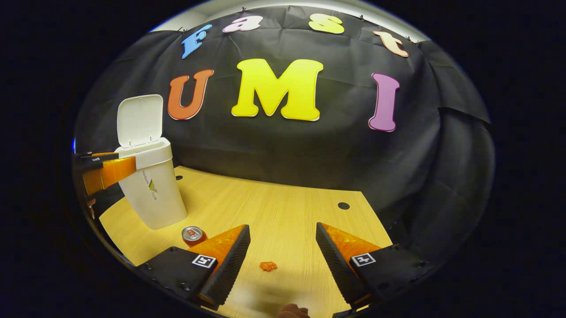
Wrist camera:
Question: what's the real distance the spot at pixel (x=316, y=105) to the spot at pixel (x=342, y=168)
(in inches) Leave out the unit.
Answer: 12.6

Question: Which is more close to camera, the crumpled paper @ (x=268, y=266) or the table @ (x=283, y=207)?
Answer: crumpled paper

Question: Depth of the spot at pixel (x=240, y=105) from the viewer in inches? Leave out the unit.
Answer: 20.2

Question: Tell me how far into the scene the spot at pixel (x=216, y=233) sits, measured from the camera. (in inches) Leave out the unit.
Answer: 12.8

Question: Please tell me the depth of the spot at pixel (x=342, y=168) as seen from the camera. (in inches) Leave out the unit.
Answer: 23.1

